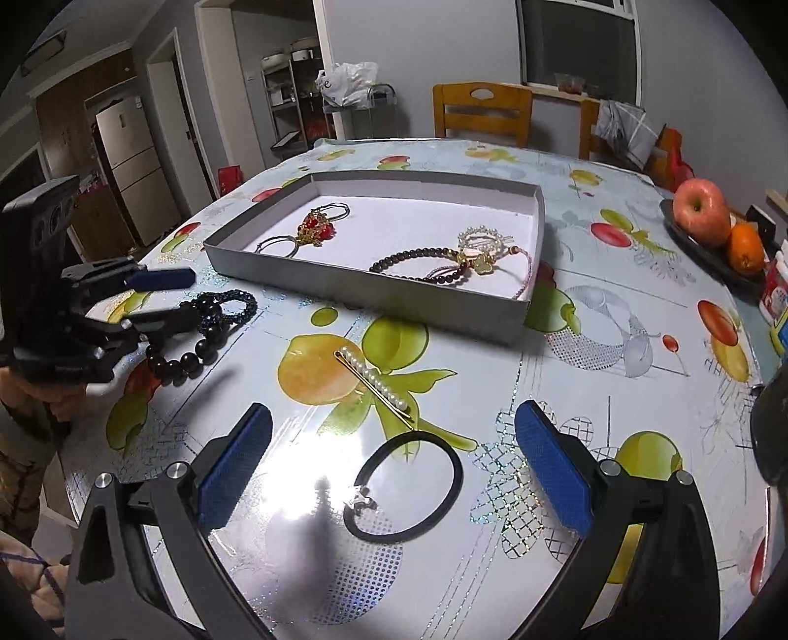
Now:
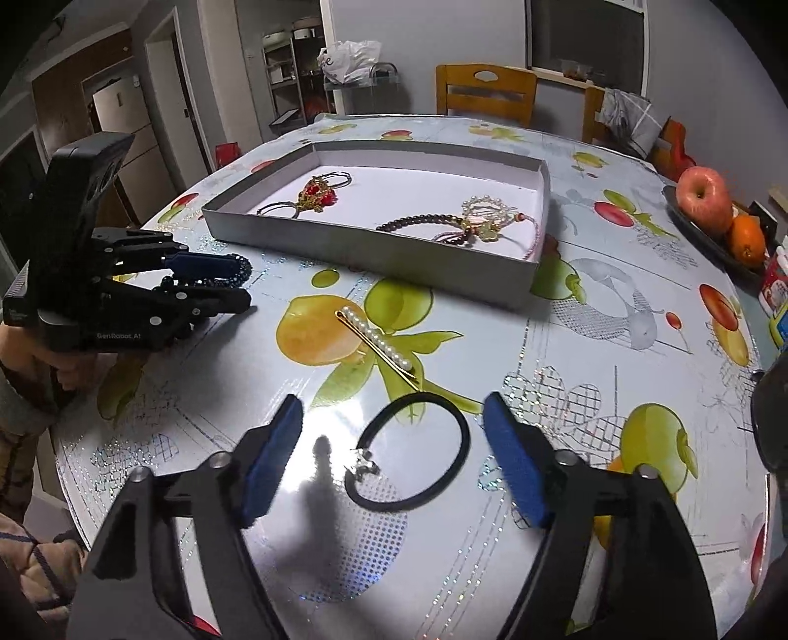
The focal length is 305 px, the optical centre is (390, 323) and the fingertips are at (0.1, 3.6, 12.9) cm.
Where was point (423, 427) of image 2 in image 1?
[418, 464]
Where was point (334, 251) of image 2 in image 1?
[332, 289]
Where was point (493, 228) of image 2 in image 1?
[488, 261]
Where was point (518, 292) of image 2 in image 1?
[512, 326]
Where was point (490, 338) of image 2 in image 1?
[483, 375]
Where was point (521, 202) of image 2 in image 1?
[517, 229]
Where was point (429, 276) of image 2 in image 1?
[424, 315]
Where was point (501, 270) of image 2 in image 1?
[494, 307]
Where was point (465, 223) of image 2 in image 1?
[461, 256]
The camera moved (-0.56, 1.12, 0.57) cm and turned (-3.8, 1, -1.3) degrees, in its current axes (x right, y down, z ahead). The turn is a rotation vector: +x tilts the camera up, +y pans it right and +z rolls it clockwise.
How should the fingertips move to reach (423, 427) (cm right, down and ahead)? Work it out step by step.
Match in image 1: (418, 464)
Lens distortion: small
Without the rotation = (418, 464) rotated by (3.8, -1, 1.3) degrees = (409, 440)
Shift in x = 409 − 423 = -14 px
Pixels from centre = 409 − 390 = 19 px
Depth = (focal length × move right − pixels from centre × move ahead) / shift = (305 × (-0.56) − 19 × 0.57) / (-14) = (-170.8 − 10.83) / (-14) = -181.63 / (-14) = 13.0 cm
Right of the camera ≈ 1.5 cm
Down from the camera ≈ 4.7 cm
Offset = (right, down, depth) − fingertips = (1.5, 4.7, 13.0) − (0.1, 3.6, 12.9) = (1.4, 1.1, 0.1) cm
Between the fingers? maybe
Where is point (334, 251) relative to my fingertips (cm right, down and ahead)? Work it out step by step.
Match in image 1: (332, 289)
Lens distortion: too large to triangulate
Estimated depth ≈ 20.1 cm
Right of the camera ≈ -3.8 cm
Down from the camera ≈ -4.9 cm
Offset = (right, down, depth) − fingertips = (-3.8, -4.9, 20.1) − (0.1, 3.6, 12.9) = (-3.9, -8.5, 7.2) cm
Between the fingers? no
